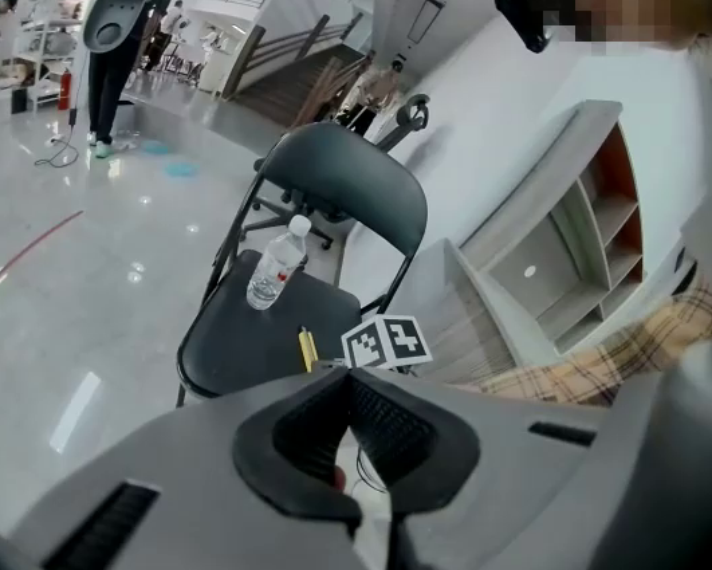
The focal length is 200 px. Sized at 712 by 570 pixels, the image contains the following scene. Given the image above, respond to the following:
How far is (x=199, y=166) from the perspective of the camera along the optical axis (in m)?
1.158

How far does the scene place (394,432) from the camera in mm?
72

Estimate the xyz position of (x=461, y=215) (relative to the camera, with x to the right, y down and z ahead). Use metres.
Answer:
(0.303, -0.196, 0.519)

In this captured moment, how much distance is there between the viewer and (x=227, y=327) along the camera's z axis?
34.4cm

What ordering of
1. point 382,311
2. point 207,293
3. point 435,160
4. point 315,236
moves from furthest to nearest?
point 315,236
point 435,160
point 382,311
point 207,293

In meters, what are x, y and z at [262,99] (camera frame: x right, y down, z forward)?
(-1.595, -3.158, 2.456)

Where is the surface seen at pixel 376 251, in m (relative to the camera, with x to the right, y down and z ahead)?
(0.098, -0.163, 0.969)

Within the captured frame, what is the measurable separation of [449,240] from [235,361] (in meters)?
0.584

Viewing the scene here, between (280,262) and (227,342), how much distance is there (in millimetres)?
182

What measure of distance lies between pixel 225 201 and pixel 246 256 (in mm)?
996

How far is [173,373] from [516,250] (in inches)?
48.37

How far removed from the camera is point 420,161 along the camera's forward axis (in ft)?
3.109

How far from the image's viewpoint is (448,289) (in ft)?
1.630

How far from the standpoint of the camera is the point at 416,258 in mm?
620

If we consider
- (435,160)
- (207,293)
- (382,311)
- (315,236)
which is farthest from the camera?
(315,236)

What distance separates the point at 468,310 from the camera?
43.4 cm

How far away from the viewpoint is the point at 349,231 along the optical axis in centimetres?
165.0

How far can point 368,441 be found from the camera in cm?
8.9

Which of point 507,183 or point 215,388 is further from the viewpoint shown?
point 507,183

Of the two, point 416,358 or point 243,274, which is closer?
point 416,358

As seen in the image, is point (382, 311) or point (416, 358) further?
point (382, 311)

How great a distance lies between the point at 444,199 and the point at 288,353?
2.169 feet

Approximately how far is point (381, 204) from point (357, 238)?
89.8cm
